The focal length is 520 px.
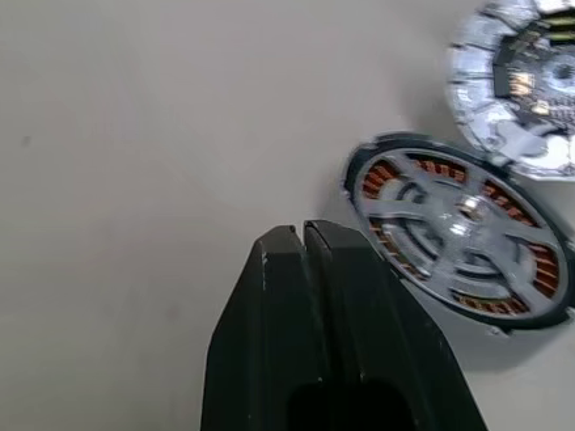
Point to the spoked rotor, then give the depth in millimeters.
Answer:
(463, 235), 186 millimeters

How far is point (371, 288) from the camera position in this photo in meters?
0.07

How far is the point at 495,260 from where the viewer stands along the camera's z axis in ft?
0.59

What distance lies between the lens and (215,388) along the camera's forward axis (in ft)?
0.21

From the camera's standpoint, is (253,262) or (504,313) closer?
(253,262)

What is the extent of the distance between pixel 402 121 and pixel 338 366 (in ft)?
0.66

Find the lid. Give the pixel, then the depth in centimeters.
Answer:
[558, 75], 20.3 centimeters

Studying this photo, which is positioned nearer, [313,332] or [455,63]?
[313,332]

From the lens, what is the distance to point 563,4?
7.83 inches

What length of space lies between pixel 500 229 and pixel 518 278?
20 mm

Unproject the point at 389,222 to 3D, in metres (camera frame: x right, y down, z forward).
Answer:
(0.035, 0.002, 0.180)

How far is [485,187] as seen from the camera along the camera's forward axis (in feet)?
0.65

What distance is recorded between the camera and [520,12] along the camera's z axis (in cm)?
20.4

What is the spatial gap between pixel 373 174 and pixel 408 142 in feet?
0.07

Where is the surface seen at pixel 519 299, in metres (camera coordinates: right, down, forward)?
(0.072, 0.026, 0.170)

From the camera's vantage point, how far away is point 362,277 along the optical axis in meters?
0.07

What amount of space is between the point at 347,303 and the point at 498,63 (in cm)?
17.4

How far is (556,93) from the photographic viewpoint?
0.667ft
